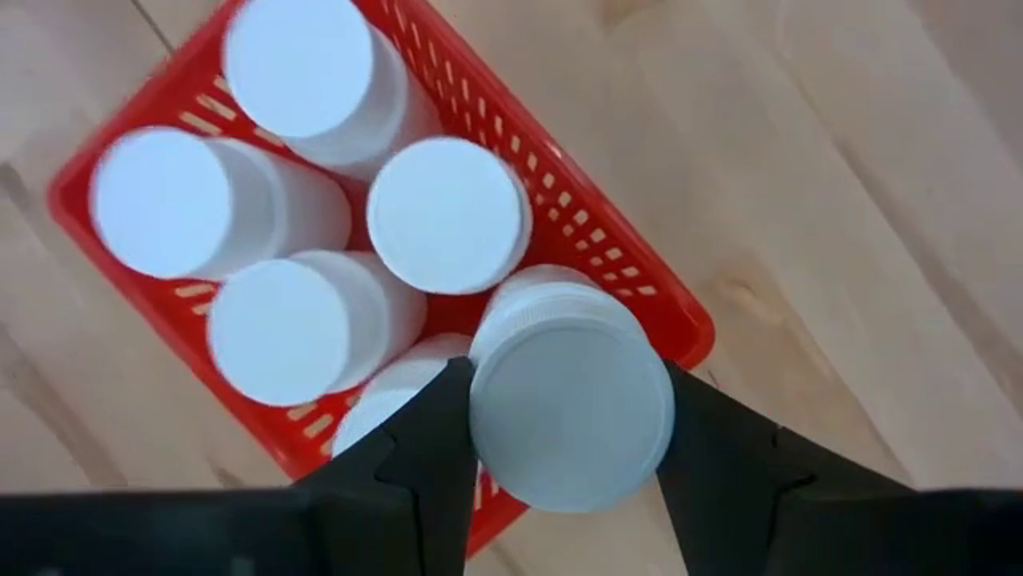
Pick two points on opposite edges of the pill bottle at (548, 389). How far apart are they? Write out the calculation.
True size ≈ 3.5 cm
Edge pixels: (471, 391), (672, 387)
Apparent size = √((672 - 471)² + (391 - 387)²) = 201 px
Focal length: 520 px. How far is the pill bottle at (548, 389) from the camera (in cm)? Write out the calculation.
Distance = focal length × true size / apparent size = 520 × 3.5 / 201 = 9.1 cm
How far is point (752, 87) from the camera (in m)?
0.182
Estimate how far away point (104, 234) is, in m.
0.123
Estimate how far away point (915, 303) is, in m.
0.183
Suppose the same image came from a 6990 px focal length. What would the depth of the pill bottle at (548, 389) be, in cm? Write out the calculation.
Distance = focal length × true size / apparent size = 6990 × 3.5 / 201 = 121.7 cm
